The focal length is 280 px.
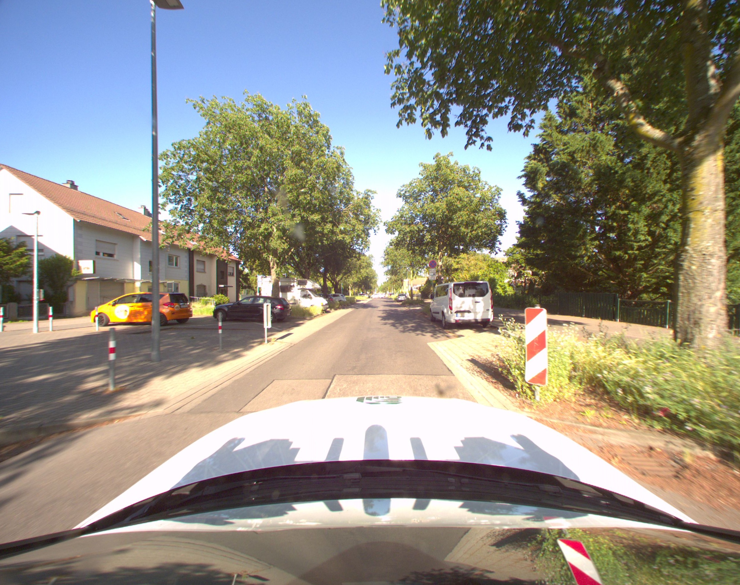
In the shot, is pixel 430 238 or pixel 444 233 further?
pixel 430 238

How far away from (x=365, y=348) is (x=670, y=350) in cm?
592

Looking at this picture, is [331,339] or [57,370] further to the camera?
[331,339]

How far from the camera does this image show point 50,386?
4.74 meters

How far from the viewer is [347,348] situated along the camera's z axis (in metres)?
7.79

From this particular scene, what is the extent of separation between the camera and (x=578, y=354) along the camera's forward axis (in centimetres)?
441

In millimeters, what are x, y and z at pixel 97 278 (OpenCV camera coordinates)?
(-20629, -907, 20567)

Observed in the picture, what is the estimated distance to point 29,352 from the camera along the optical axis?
725 centimetres

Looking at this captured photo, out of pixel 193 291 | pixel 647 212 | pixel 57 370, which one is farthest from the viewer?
pixel 193 291

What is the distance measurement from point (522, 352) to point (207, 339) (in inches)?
370

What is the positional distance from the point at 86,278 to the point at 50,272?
1.74 m

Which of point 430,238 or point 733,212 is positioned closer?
point 733,212

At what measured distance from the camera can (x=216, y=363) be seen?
20.7 feet

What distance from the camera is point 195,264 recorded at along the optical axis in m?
32.5

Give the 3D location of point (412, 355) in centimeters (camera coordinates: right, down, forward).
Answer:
(90, 155, 671)

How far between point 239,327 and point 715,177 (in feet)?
48.8

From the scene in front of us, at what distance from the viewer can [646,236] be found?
10.8 metres

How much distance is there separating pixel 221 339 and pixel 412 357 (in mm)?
6579

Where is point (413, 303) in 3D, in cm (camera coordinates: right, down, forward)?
(493, 157, 3566)

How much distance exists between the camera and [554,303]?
15670mm

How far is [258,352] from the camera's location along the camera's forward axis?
750 centimetres

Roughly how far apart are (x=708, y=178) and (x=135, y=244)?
105 ft

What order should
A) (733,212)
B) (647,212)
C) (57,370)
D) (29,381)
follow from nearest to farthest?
(29,381)
(57,370)
(733,212)
(647,212)
